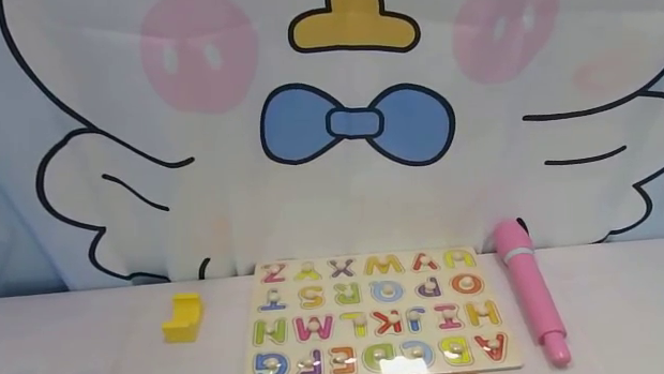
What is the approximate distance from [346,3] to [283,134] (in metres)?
0.162

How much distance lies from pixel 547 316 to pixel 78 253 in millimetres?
559

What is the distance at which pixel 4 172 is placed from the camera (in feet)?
1.883

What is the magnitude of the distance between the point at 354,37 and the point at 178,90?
18.2cm

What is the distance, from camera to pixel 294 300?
627 millimetres

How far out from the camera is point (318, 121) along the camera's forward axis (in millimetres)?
609

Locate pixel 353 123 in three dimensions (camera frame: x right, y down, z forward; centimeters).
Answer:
(2.5, -7.8, 61.0)

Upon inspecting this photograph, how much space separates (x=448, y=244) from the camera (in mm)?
698

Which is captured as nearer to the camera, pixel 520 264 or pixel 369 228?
pixel 520 264

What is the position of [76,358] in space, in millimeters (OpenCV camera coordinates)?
(-287, 211, 571)

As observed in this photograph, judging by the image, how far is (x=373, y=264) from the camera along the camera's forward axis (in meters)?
0.677

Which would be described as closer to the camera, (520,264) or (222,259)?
(520,264)

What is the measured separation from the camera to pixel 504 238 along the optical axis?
2.235 feet

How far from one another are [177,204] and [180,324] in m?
0.159

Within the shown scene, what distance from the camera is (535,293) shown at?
0.579 metres

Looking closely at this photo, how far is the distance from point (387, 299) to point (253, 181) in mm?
226

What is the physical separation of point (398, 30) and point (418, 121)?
10.5 cm

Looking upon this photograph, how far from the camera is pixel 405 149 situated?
0.610m

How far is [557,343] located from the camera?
522 mm

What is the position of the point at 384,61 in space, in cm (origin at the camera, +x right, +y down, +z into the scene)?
(5.5, -13.9, 56.2)
